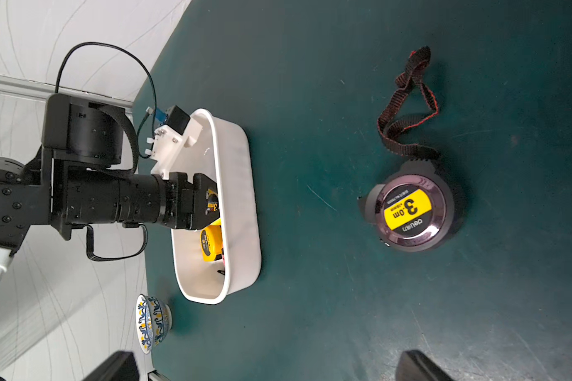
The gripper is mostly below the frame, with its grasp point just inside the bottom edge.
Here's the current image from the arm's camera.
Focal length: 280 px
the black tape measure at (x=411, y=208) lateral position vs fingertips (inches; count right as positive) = 4.2
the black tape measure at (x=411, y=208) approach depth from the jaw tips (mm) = 119
